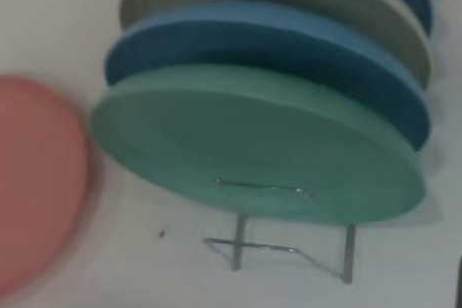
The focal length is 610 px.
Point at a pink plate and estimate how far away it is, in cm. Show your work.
Pixel: (40, 135)
Edge pixels: (42, 86), (42, 273)
Apparent size = 273 - 86 = 187 px
Physical size: about 15.9 cm
Depth = focal length * physical size / apparent size = 610 * 15.9 / 187 = 51.9 cm
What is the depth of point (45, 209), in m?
0.499
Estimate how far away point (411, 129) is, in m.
0.360
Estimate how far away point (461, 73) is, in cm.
47.9
